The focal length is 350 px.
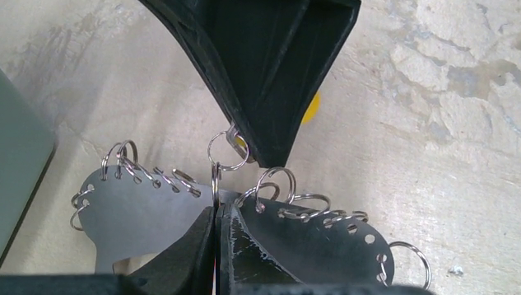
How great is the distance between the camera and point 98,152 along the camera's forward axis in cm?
22.2

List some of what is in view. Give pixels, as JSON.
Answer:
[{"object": "keyring", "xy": [125, 216]}]

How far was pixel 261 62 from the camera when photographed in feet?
0.454

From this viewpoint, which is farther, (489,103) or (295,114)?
(489,103)

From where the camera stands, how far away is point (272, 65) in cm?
13.9

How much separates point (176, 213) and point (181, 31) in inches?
3.40

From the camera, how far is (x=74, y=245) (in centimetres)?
19.5

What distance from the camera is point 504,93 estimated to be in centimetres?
23.0

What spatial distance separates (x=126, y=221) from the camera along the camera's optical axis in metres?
0.171

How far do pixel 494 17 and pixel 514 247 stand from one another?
0.540ft

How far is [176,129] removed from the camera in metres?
0.228

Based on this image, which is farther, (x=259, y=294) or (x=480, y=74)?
(x=480, y=74)

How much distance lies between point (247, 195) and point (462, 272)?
0.117 m

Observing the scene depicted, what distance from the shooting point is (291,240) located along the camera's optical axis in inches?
6.11

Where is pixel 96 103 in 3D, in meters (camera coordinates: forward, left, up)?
(0.240, 0.114, 0.031)

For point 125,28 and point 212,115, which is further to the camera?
point 125,28

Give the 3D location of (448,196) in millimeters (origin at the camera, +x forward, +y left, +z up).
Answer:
(200, -104, -27)

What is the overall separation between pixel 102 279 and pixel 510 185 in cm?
22.9
